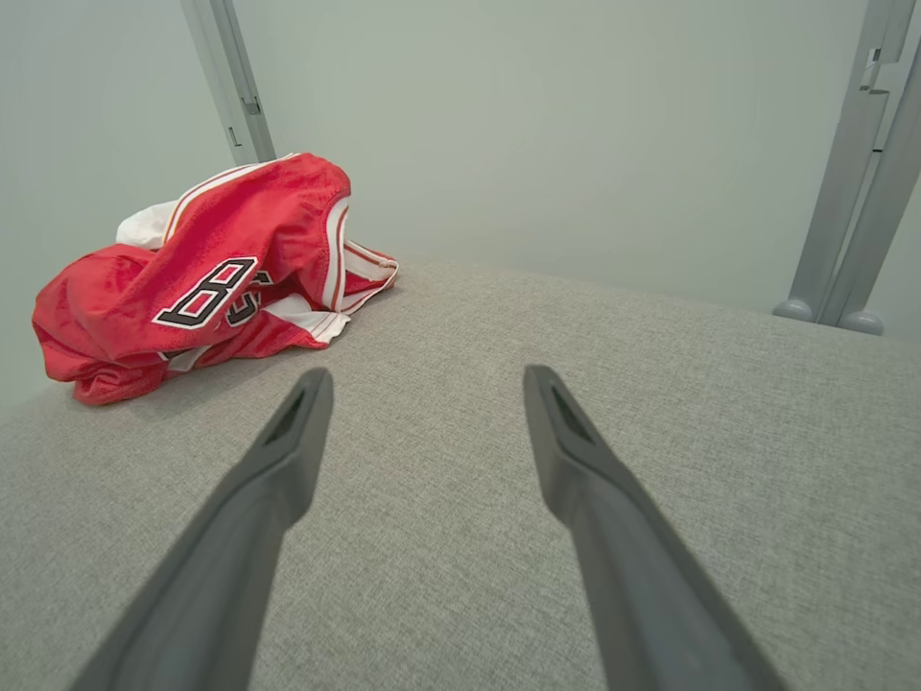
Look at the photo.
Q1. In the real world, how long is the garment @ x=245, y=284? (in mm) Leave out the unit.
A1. 236

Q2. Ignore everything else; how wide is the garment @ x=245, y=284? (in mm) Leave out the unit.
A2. 124

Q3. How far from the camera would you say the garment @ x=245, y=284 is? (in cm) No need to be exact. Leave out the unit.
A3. 32

